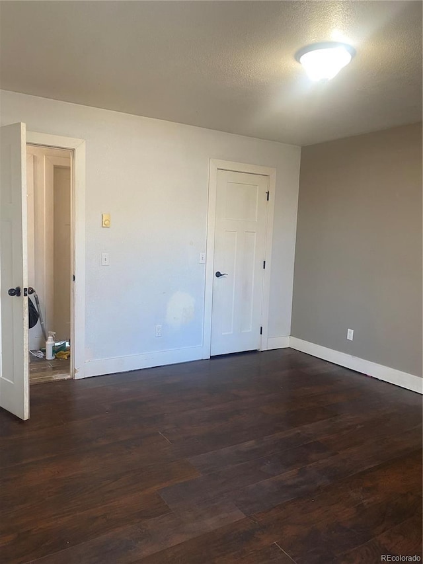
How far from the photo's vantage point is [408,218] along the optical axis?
3689 millimetres

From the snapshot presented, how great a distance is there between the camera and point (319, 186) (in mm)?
4598

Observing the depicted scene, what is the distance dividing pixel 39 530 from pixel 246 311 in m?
3.18

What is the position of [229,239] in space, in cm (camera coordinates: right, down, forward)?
(19, -47, 445)

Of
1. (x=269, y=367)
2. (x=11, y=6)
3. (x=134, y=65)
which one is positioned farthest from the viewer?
(x=269, y=367)

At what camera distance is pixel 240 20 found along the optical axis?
1.97 meters

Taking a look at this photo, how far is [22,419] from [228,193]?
9.48 ft

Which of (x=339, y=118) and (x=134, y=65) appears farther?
(x=339, y=118)

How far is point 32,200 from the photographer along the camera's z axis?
435 cm

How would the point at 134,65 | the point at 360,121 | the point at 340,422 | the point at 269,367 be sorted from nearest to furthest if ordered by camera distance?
the point at 134,65 → the point at 340,422 → the point at 360,121 → the point at 269,367

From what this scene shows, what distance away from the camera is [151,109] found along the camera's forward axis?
3488mm

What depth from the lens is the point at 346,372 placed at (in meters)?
4.18

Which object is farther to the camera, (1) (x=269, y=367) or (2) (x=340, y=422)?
(1) (x=269, y=367)

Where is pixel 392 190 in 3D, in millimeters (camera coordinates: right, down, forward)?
(1718, -867, 3818)

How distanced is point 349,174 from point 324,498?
3.20 meters

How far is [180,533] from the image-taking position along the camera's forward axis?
186cm

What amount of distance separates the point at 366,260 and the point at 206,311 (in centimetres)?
173

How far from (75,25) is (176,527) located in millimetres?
2551

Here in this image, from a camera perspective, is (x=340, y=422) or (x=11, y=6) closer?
(x=11, y=6)

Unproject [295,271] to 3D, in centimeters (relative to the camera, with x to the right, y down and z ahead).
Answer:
(104, -13, 495)

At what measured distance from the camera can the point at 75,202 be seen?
3.49m

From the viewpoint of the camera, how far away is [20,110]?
3195mm

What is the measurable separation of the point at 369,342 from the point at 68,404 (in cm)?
289
